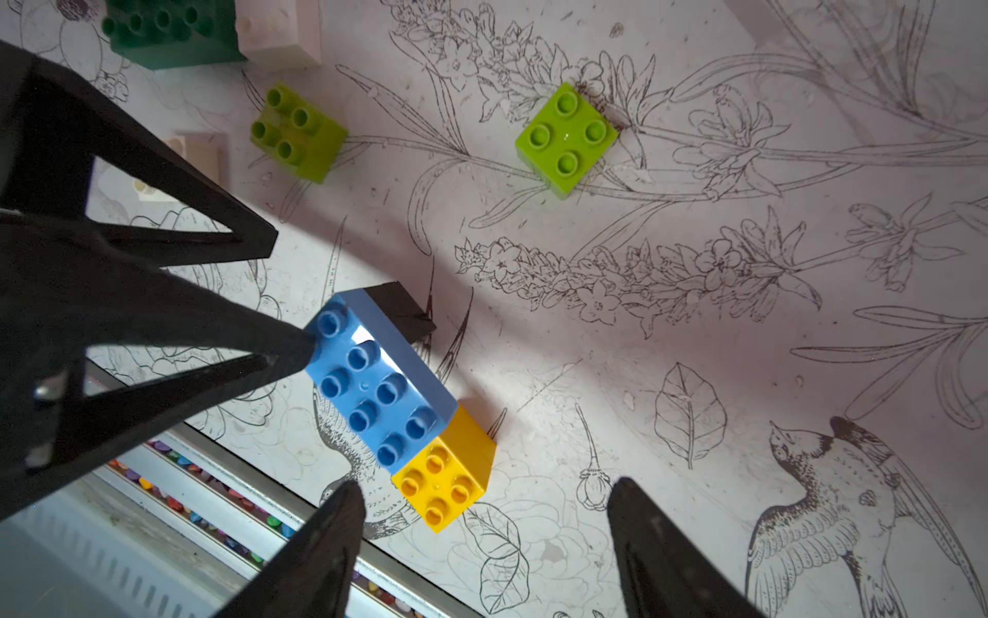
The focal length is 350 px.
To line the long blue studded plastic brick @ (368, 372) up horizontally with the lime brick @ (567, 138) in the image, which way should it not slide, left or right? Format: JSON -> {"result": "left"}
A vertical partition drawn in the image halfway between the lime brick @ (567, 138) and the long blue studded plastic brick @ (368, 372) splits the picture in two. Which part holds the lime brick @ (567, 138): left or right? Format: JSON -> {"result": "right"}
